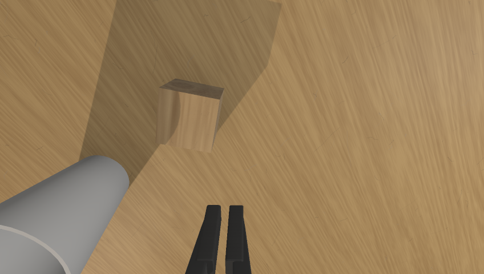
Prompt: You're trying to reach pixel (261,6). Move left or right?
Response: right

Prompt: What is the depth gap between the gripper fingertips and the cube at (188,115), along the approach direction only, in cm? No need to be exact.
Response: around 5 cm

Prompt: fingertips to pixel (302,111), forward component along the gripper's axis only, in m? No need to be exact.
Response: around 0.09 m

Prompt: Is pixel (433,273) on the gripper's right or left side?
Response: right

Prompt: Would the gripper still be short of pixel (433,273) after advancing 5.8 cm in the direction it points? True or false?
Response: true

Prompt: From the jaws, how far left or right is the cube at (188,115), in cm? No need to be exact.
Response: left by 3 cm

